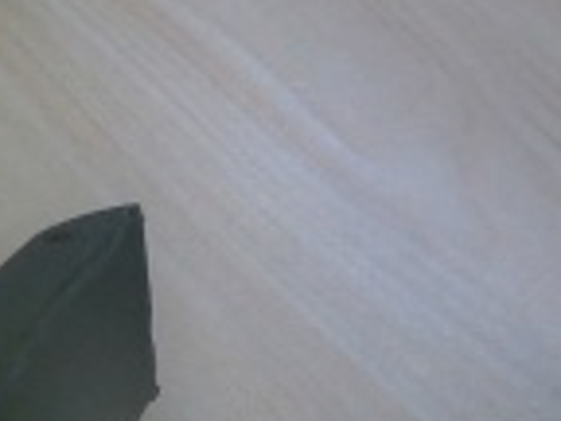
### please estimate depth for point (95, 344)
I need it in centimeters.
Around 8.5 cm.

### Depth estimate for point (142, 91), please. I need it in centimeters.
Around 19.3 cm.

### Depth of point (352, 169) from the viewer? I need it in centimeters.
Around 17.3 cm.

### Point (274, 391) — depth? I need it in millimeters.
Around 155 mm.

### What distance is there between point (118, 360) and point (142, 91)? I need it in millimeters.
Around 112 mm.

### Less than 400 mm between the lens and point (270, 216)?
Yes.

